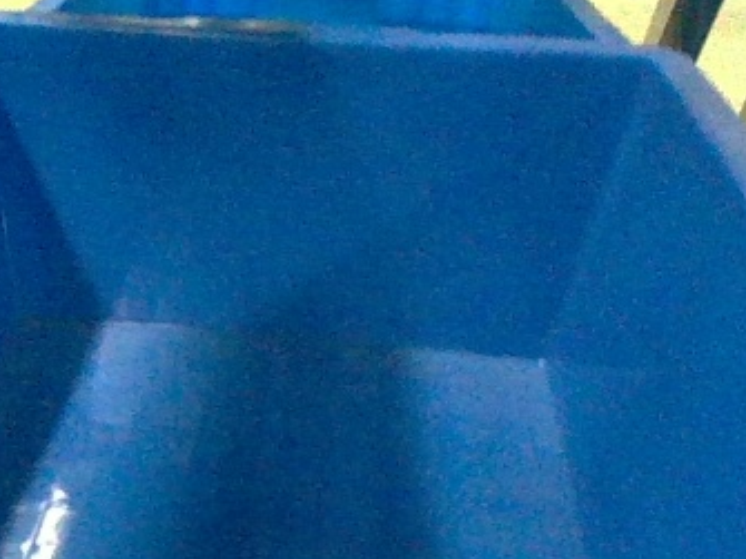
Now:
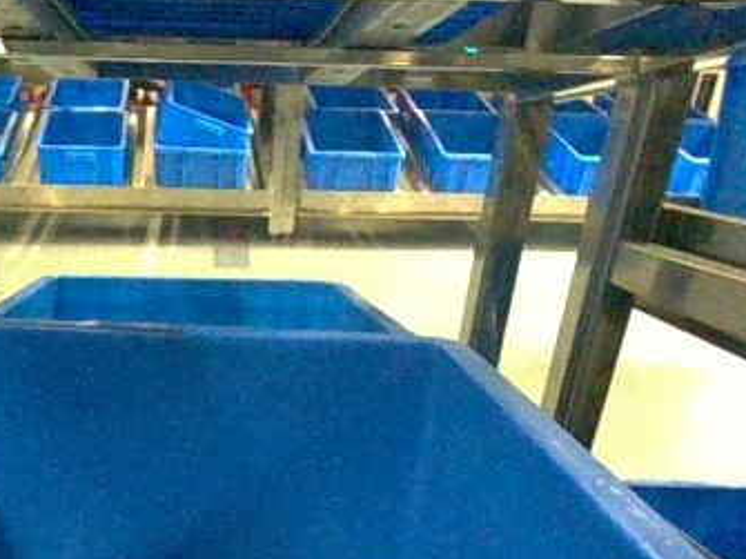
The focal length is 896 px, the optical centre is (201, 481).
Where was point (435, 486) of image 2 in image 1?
[613, 255]
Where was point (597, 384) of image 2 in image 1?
out of view
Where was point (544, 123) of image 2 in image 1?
out of view
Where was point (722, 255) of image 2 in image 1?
out of view
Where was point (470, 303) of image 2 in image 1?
out of view
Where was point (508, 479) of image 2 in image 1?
[731, 294]
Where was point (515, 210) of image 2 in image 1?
out of view
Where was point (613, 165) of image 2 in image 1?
out of view
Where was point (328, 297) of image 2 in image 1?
out of view
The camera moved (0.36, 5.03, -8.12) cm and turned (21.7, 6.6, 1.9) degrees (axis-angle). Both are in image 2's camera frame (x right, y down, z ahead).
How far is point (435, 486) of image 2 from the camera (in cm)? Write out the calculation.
Same point in image 1: (613, 255)
Lens distortion: small
Corrected for the turn = (613, 255) rotated by (-21.7, -6.6, -1.9) degrees = (483, 591)
Parallax in y = 591 − 486 = 105 px
Pixels from centre = 591 − 481 = 110 px
Depth = (focal length × move down − pixels from centre × move ahead) ÷ parallax = (896 × 5.03 − 110 × (-8.12)) ÷ 105 = (4506.88 − (-893.2)) ÷ 105 = 5400.08 ÷ 105 = 51.4 cm
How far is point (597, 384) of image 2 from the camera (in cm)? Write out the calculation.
Same point in image 1: out of view, so can't triangulate
Depth by eye ≈ 90.9 cm
